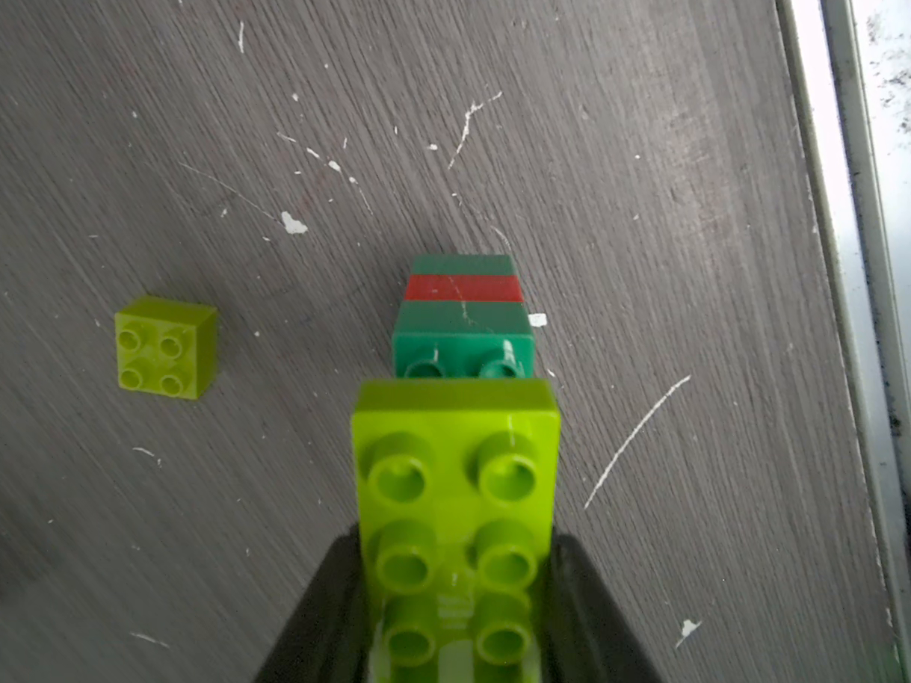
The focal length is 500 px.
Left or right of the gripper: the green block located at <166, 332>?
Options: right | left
left
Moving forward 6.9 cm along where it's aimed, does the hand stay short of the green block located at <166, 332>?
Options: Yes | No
Yes
